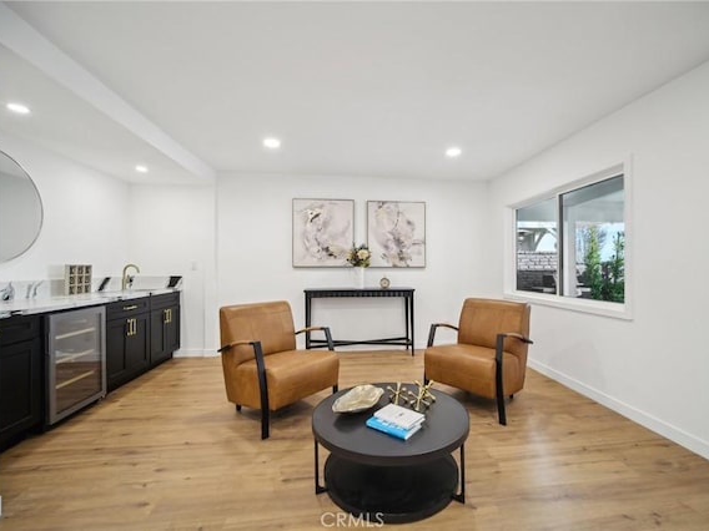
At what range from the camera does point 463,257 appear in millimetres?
4575

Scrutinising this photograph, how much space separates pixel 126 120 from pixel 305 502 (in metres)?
2.87

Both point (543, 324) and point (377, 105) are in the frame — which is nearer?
point (377, 105)

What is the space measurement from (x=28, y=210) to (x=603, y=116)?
496 centimetres

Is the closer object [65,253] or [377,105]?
[377,105]

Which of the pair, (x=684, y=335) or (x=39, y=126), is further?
(x=39, y=126)

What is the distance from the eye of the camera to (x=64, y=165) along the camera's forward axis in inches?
132

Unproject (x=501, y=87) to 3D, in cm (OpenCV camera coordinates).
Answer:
(102, -123, 218)

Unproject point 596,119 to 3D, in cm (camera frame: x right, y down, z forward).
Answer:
(203, -123, 260)

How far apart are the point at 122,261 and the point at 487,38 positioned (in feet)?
14.8

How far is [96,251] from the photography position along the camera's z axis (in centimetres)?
378

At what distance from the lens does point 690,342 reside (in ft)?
6.34

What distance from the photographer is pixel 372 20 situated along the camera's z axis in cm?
163

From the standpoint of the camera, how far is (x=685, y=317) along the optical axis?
1959mm

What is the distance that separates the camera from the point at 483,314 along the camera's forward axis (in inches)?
114

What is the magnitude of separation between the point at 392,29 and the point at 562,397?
3074 mm

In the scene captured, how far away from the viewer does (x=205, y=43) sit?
6.00 feet

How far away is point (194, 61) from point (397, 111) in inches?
55.6

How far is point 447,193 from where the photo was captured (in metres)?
4.56

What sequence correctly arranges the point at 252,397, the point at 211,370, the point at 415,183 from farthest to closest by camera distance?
the point at 415,183, the point at 211,370, the point at 252,397

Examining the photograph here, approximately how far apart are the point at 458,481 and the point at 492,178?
389 cm

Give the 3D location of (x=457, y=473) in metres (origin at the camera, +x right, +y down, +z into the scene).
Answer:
(0.56, 1.12, 1.72)

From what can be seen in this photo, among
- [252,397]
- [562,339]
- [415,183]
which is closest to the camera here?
[252,397]
